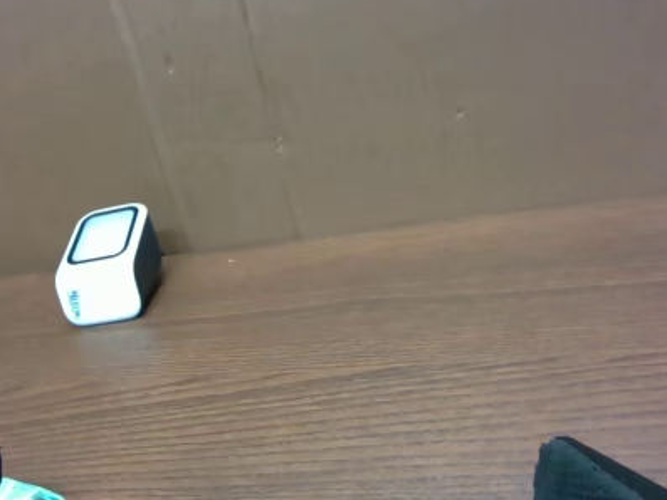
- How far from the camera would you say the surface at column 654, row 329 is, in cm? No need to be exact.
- ~39 centimeters.
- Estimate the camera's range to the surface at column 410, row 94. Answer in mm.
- ~571 millimeters.
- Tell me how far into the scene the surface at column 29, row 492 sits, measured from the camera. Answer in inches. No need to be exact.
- ~12 inches.
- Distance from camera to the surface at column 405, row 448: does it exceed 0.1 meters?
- Yes.
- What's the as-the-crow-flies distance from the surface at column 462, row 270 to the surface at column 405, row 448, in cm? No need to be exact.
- ~22 centimeters.
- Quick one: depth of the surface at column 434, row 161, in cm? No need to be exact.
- ~60 centimeters.
